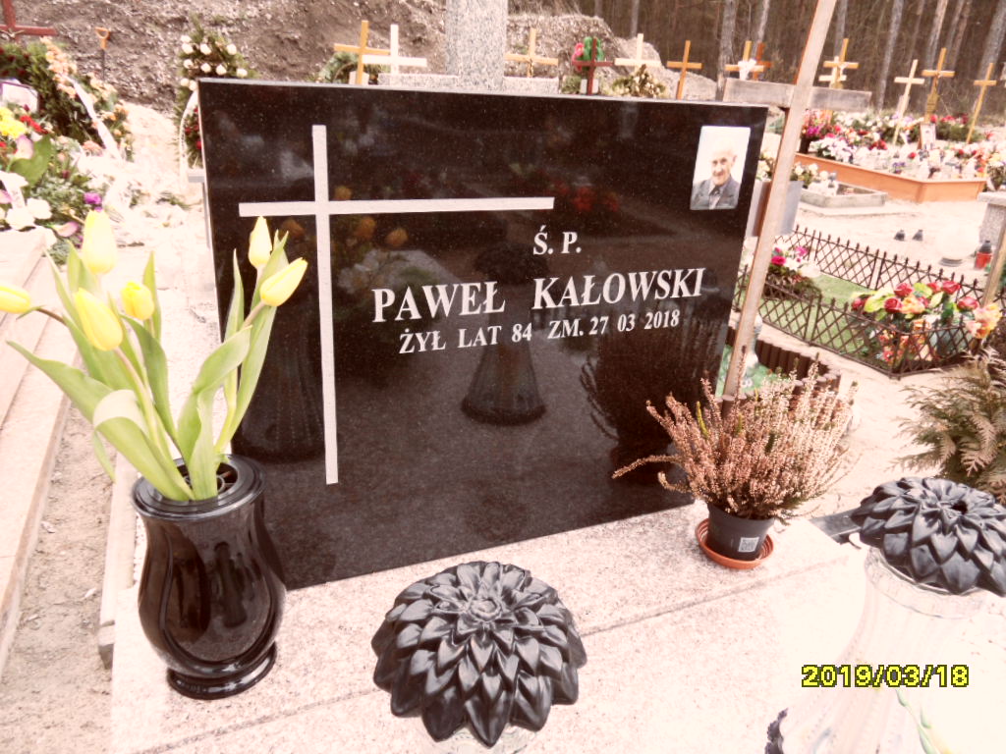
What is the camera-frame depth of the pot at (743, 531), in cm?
120.7
